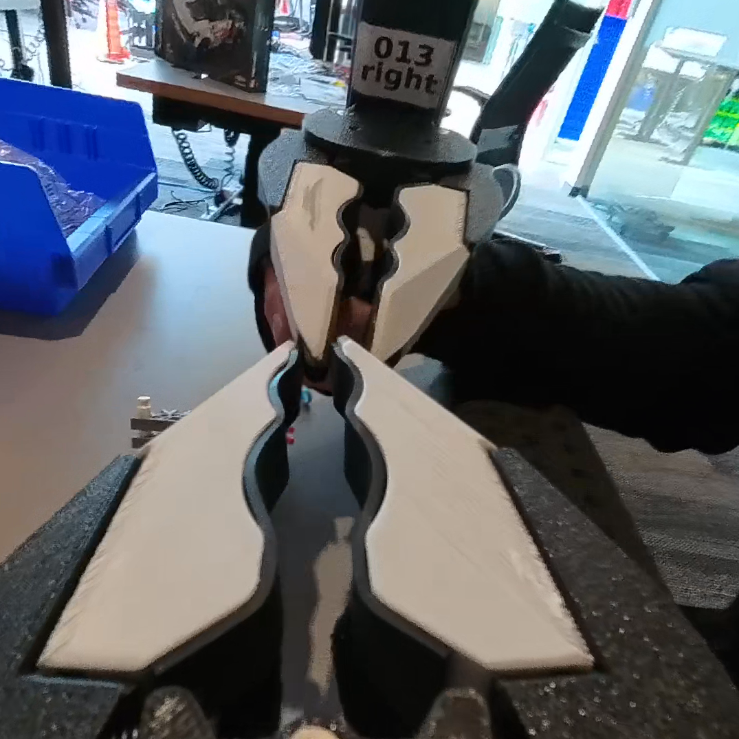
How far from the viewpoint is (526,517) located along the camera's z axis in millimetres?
83

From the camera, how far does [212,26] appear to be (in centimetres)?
154.4

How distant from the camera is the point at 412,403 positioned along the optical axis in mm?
109

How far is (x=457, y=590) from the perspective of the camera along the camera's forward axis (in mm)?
71

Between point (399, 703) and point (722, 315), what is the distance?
35.6cm

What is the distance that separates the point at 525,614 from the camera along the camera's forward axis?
0.068m

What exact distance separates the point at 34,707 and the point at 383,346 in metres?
0.112

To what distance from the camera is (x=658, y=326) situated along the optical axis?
0.348 m

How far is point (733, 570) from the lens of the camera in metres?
1.360

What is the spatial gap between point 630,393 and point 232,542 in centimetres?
33.1

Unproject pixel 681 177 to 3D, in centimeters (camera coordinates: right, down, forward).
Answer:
(209.0, -126.1, 406.7)

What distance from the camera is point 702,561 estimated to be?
1.352m

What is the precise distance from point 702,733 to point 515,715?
1.9 centimetres

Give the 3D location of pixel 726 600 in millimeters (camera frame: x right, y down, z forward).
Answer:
(789, 527, 1272)

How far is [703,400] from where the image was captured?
358 millimetres

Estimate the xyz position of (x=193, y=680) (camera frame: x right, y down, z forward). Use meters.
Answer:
(-0.021, 0.037, 0.062)
